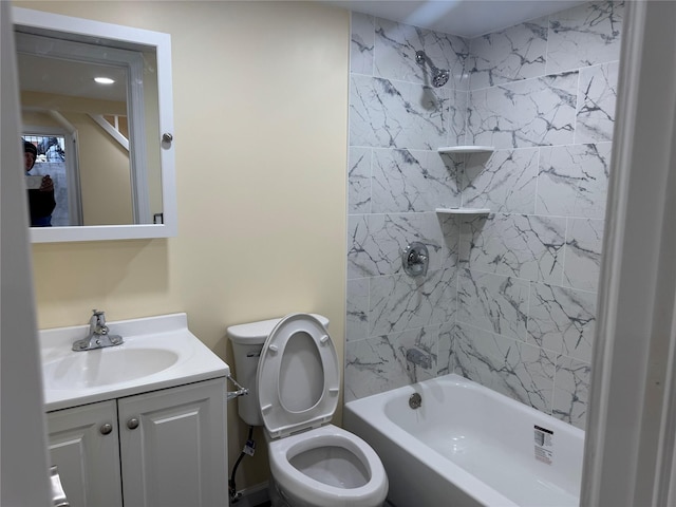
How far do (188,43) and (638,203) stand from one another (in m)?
1.89

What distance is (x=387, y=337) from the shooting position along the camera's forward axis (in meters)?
2.65

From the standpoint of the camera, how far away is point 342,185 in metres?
2.40

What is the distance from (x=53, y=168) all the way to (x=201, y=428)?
1065mm

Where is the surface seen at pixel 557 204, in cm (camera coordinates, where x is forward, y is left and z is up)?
(230, -107, 24)

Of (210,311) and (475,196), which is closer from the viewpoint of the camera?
(210,311)

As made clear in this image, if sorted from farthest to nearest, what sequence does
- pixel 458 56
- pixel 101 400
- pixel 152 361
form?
pixel 458 56 → pixel 152 361 → pixel 101 400

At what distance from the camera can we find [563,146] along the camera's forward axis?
7.41 ft

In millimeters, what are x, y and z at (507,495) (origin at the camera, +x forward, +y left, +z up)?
(2250, -811, -1160)

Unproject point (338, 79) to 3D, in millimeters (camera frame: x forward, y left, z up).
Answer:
(2314, -3, 855)

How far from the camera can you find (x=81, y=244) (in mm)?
1810

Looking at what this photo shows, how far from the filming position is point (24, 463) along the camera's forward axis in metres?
0.34

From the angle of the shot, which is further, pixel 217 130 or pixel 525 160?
pixel 525 160

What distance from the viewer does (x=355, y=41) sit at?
91.7 inches

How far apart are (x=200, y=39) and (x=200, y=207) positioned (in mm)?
693

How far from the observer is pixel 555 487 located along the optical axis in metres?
2.29

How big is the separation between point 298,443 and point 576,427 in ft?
4.45

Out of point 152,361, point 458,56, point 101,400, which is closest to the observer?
point 101,400

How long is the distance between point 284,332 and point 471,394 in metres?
1.31

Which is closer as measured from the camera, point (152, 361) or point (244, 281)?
point (152, 361)

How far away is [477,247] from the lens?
2729 mm

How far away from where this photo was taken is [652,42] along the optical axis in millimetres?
473

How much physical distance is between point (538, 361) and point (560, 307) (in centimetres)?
32
